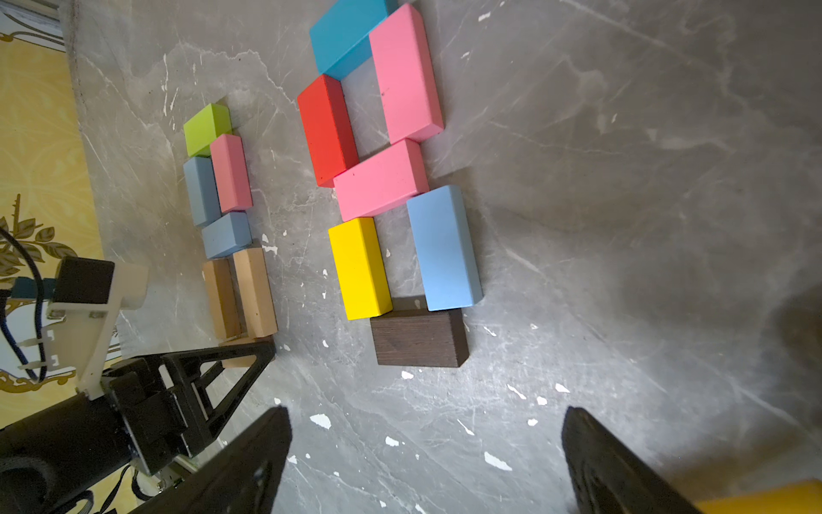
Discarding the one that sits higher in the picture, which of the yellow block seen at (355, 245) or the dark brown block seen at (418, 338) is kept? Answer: The dark brown block.
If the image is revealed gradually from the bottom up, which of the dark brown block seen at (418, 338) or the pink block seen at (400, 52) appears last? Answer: The pink block.
